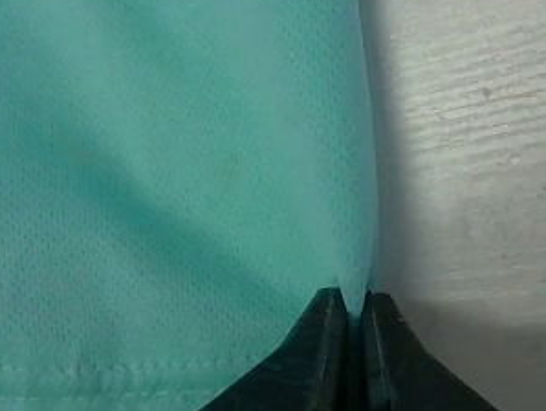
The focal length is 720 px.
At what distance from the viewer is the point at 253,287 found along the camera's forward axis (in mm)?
158

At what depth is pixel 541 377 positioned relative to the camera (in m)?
0.13

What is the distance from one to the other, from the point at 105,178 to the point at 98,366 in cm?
4.3

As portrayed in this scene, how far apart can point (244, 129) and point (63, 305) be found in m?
0.06

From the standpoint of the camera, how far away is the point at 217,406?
0.09 meters

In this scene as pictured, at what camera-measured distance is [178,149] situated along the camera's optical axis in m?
0.16

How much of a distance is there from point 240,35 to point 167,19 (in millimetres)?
20

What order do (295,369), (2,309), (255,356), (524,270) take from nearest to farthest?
(295,369) < (524,270) < (255,356) < (2,309)

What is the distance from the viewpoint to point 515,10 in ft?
0.44

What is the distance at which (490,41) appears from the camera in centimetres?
13.6

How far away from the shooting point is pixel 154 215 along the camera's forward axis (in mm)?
166

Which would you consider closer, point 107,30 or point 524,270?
point 524,270

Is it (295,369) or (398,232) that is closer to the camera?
(295,369)

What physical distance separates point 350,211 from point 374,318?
0.091 ft

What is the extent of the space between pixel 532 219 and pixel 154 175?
0.08 m

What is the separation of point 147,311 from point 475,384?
2.95 inches

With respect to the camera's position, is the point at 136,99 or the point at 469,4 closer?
the point at 469,4

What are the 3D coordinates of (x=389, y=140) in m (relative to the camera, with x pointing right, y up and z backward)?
(0.024, 0.013, -0.146)

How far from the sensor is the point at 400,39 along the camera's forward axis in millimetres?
145

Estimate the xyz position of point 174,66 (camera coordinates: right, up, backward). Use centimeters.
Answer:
(-2.1, 3.0, -16.2)

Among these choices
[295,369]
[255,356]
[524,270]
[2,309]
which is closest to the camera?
[295,369]

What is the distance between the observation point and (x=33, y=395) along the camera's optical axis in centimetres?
18.0

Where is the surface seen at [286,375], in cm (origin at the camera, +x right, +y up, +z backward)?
(0.2, -2.3, -9.7)
